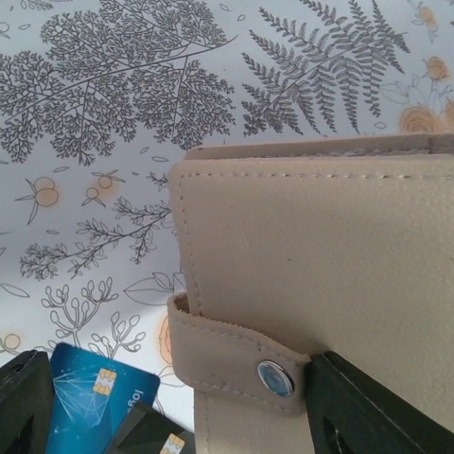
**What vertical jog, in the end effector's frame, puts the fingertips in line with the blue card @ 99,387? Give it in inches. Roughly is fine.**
The up/down move of the end effector in its own frame that lines it up with the blue card @ 99,387 is 3 inches down.

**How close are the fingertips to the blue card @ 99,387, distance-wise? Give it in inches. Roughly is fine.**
The fingertips are 4 inches from the blue card @ 99,387.

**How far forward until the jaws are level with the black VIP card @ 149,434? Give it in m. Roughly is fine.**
Still 0.06 metres.

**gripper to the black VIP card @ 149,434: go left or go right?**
Looks like left.

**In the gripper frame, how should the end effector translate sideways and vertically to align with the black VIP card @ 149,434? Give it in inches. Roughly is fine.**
To center the black VIP card @ 149,434 on the tool axis, the gripper moves 1 inch to the left and 4 inches down.

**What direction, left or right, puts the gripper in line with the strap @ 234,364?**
For the strap @ 234,364, it's right.

